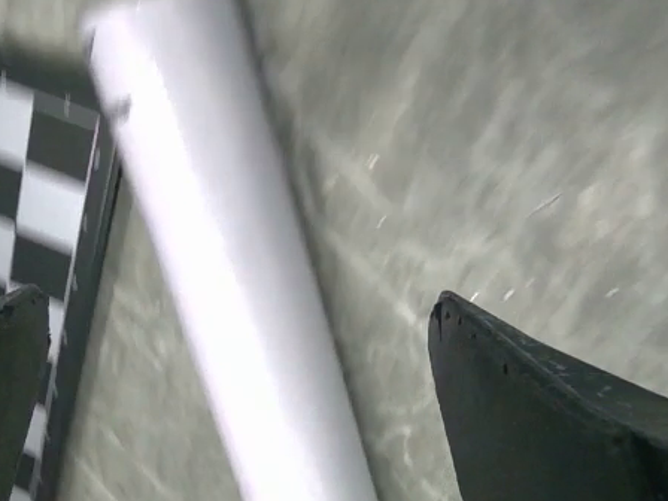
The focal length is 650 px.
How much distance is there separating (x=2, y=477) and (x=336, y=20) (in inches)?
8.99

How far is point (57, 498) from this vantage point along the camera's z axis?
41.7 centimetres

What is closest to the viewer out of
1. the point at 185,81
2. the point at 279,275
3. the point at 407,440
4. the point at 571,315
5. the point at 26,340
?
the point at 26,340

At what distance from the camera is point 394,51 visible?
283 millimetres

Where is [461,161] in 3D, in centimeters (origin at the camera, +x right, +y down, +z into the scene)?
(5.6, -4.0, 29.6)

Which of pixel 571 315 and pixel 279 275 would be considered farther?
pixel 571 315

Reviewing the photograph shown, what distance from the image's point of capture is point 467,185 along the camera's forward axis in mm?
299

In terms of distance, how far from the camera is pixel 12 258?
331 millimetres

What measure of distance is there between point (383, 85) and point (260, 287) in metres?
0.105

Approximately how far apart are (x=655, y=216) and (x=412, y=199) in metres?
0.103

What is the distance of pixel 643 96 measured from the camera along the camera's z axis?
0.900ft

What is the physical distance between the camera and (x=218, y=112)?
253 mm

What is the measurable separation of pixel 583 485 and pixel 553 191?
0.750ft

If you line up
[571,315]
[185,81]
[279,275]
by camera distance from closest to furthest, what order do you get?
[185,81], [279,275], [571,315]

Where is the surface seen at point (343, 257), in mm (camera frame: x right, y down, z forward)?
(4, 3, 322)

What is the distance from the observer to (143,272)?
34.5 centimetres

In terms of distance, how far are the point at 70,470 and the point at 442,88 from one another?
0.327 meters

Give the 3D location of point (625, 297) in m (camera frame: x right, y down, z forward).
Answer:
(0.130, 0.021, 0.306)

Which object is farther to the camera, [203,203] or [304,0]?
[304,0]

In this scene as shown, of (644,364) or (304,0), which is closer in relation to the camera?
(304,0)

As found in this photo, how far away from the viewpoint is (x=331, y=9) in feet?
0.921

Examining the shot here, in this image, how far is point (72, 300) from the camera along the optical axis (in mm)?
335

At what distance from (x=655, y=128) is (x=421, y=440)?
0.619ft
